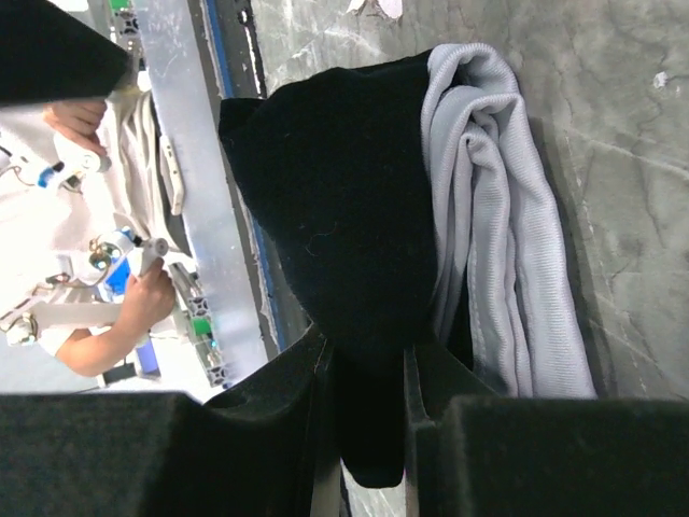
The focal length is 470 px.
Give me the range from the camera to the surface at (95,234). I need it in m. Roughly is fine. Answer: 1.10
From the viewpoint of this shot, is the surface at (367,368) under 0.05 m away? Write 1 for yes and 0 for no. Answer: 0
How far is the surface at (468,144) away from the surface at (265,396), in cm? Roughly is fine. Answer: 6
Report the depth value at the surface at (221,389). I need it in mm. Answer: 808
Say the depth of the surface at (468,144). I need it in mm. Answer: 97
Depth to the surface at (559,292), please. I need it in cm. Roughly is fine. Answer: 9
